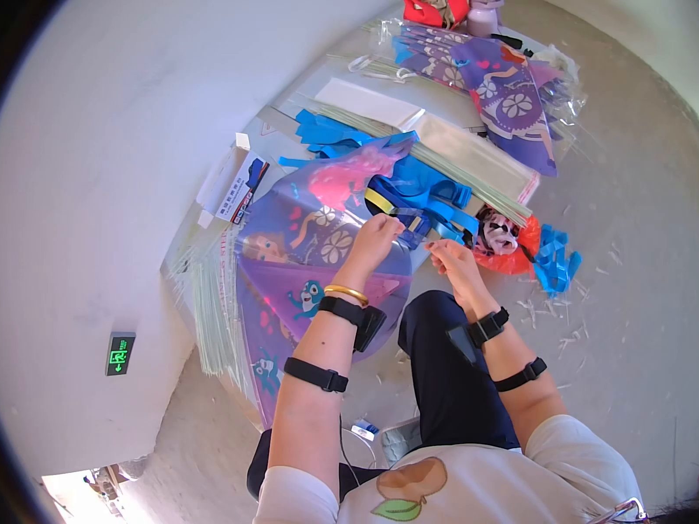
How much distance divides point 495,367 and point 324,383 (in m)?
0.261

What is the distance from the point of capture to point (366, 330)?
37.8 cm

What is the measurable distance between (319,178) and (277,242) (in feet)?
0.701

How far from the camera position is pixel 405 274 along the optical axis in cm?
58.5

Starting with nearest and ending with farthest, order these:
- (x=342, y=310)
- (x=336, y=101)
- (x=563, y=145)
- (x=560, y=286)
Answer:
(x=342, y=310), (x=563, y=145), (x=336, y=101), (x=560, y=286)

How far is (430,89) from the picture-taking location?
0.629m

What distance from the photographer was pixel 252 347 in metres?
0.710

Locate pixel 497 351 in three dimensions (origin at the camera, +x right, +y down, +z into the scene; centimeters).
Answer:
(22.2, 13.9, 34.9)

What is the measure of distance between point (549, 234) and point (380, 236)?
0.862 m

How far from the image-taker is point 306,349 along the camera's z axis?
1.055 ft

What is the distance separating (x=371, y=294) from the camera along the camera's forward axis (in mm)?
588

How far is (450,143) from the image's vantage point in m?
0.570

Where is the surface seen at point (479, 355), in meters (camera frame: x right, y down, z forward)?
(0.203, 0.151, 0.375)

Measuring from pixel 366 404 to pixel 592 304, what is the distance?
105.9 centimetres

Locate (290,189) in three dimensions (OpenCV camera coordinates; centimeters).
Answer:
(-16.5, -19.6, 70.9)

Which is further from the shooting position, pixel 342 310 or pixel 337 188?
pixel 337 188

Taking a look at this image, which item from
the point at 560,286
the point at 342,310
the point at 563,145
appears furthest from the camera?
the point at 560,286

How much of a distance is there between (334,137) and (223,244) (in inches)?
18.97

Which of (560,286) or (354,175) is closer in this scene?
(354,175)

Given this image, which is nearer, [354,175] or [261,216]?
[354,175]

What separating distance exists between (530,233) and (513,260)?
0.379ft

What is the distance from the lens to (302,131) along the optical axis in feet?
2.492

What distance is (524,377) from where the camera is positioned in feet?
1.001
